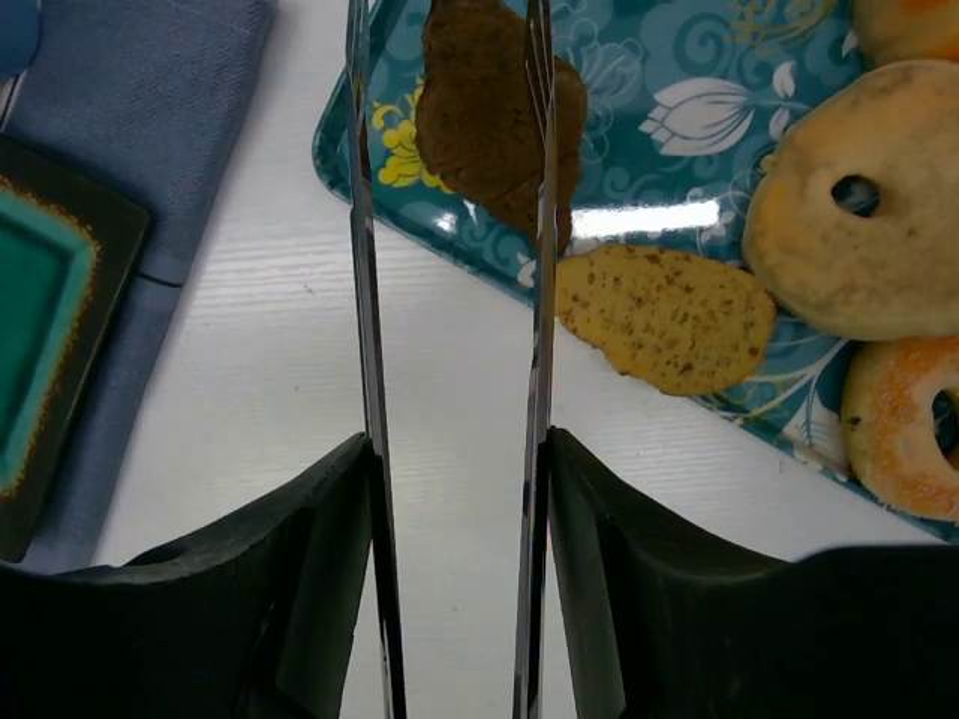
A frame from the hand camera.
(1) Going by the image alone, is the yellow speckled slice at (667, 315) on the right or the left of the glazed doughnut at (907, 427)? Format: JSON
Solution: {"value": "left"}
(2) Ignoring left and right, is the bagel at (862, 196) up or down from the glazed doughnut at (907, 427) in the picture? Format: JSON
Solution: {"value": "up"}
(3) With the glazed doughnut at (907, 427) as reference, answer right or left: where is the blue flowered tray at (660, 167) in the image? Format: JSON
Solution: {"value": "left"}
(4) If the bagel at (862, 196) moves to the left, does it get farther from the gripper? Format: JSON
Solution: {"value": false}
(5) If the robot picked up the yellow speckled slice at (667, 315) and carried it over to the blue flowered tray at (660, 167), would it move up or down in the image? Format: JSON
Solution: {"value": "up"}
